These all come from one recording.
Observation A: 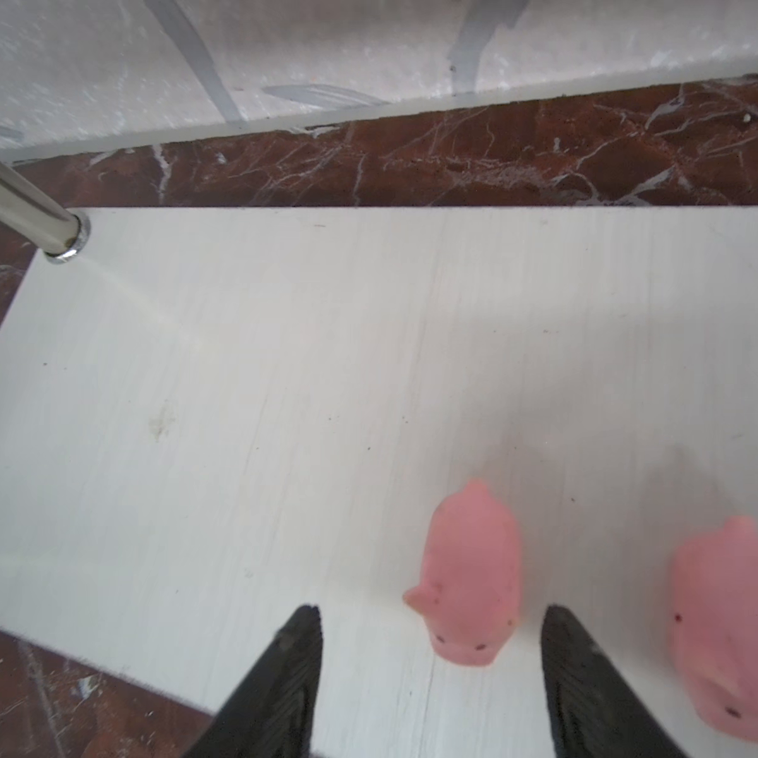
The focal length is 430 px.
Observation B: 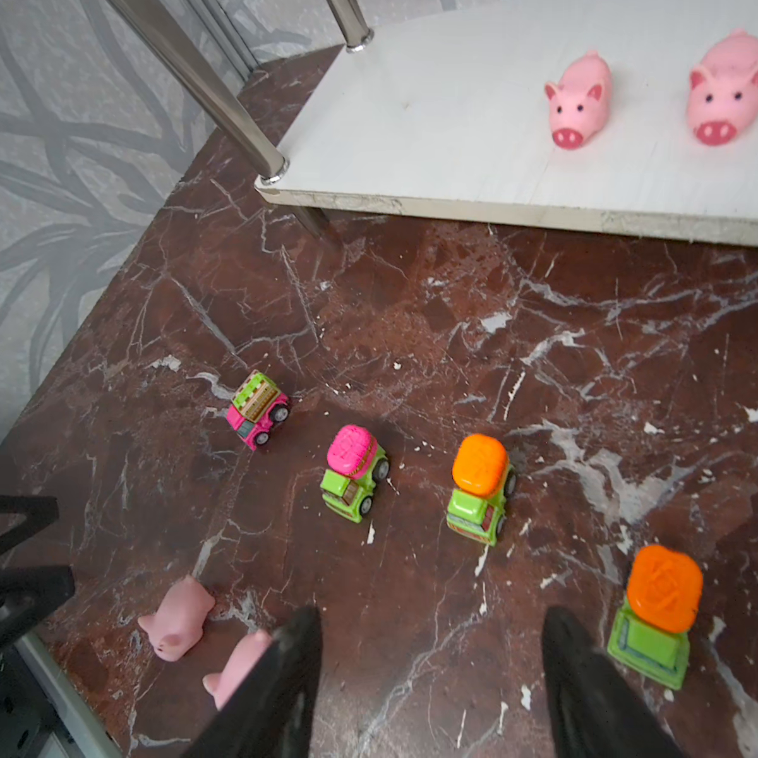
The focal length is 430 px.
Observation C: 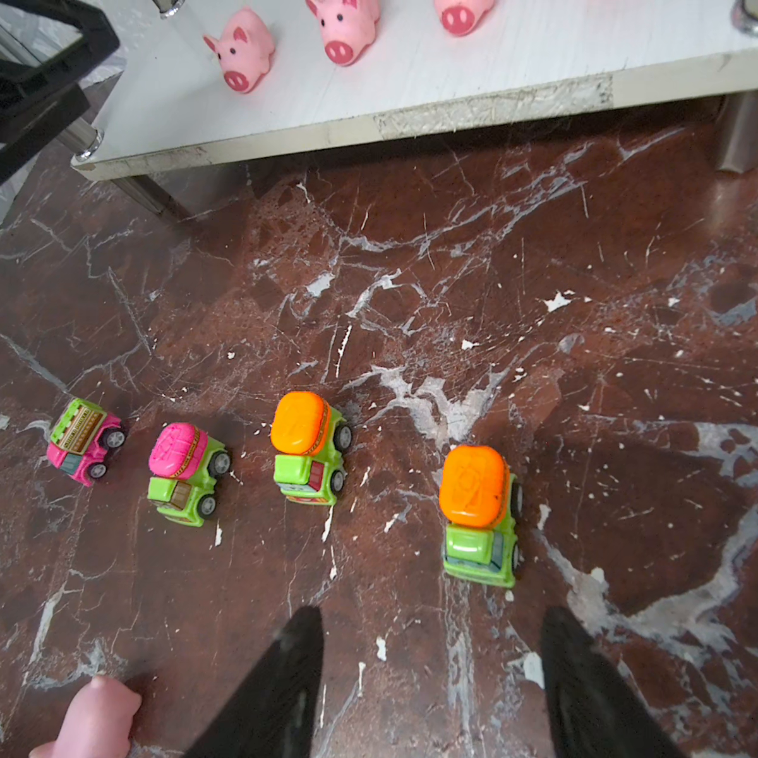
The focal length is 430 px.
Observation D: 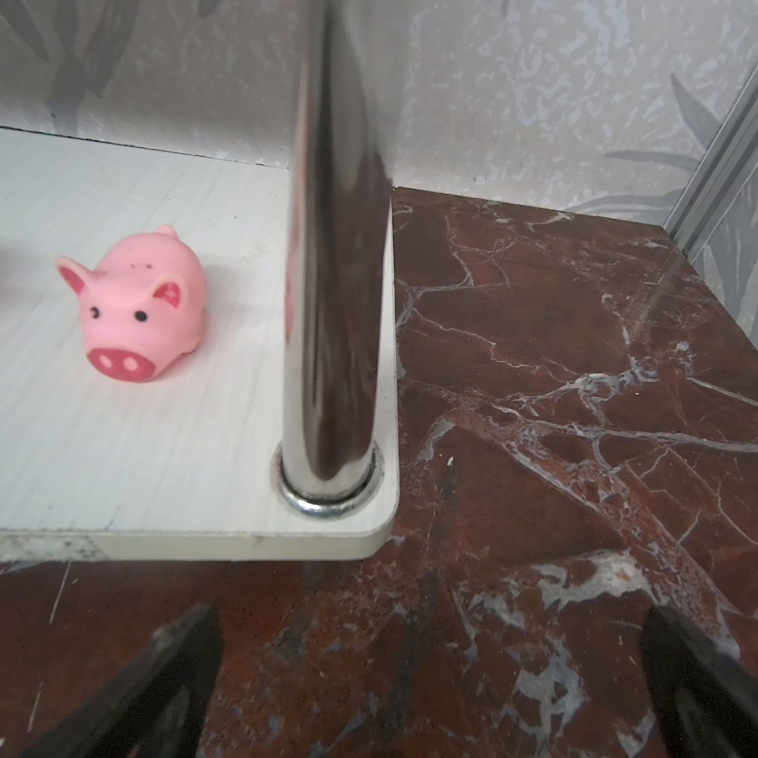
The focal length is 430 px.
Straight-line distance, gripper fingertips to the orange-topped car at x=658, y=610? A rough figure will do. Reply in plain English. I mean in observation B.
0.13 meters from the fingertips.

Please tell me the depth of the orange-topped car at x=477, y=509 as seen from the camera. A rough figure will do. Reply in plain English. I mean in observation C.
0.16 meters from the camera.

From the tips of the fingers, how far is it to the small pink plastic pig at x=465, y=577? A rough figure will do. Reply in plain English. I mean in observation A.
I estimate 0.03 meters.

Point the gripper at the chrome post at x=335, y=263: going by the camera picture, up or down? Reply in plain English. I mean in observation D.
Go up to aim at the chrome post at x=335, y=263.

